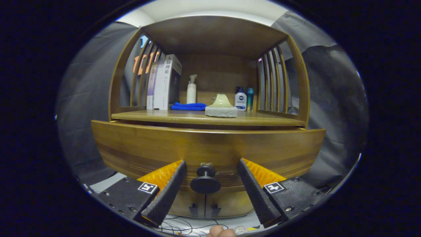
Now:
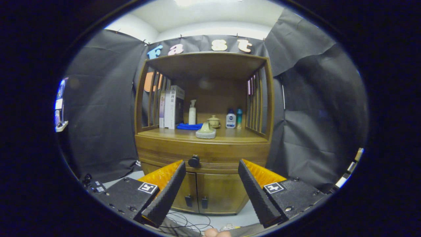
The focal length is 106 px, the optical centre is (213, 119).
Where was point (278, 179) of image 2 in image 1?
on the gripper
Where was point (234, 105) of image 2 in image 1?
[244, 84]
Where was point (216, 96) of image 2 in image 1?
[222, 72]
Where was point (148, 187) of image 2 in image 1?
on the gripper
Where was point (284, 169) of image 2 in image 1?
hidden
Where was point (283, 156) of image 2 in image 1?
hidden
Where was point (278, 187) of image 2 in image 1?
on the gripper
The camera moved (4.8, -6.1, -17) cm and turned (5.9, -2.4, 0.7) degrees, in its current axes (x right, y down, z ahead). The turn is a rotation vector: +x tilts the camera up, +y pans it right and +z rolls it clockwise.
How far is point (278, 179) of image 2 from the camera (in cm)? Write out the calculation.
Match in image 1: it moves with the camera, so can't triangulate
Depth: about 7.5 cm
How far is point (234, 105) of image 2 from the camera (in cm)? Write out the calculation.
Match in image 1: (244, 84)
Lens distortion: too large to triangulate
Depth: about 75.1 cm
